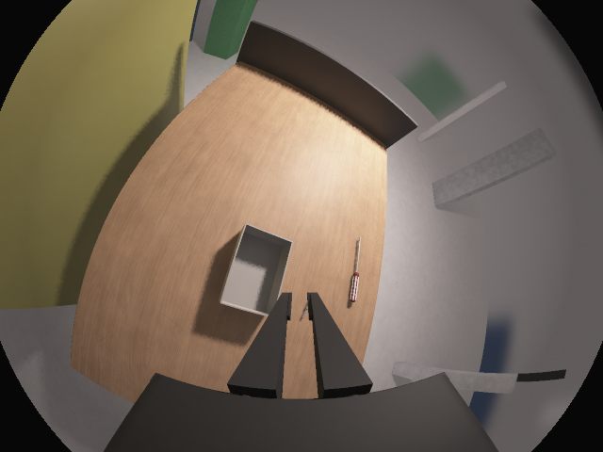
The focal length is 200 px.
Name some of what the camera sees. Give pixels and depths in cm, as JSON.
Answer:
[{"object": "tray", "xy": [255, 270], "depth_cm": 33.1}, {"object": "screwdriver", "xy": [355, 278], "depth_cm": 40.8}]

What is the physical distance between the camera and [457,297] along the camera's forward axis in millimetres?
1795

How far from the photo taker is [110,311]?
19.7cm

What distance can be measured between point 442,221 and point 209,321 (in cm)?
249.7

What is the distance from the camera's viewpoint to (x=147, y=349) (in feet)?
0.688

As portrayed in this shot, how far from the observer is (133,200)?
26.2 cm

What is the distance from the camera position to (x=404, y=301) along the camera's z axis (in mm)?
1324

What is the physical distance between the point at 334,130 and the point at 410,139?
2.269m

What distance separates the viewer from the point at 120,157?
0.426 m

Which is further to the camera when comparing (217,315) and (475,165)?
(475,165)

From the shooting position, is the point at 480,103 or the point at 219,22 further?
the point at 480,103

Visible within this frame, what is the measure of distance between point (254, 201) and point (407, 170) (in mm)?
1987

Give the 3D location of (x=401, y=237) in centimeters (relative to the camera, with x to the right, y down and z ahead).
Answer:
(81.4, 9.6, 148.9)

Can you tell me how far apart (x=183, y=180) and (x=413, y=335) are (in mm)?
1777

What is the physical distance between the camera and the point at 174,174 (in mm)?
309

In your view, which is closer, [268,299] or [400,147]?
[268,299]

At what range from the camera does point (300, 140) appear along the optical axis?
0.462m

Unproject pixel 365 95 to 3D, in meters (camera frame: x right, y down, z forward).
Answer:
(0.193, -0.396, 0.499)
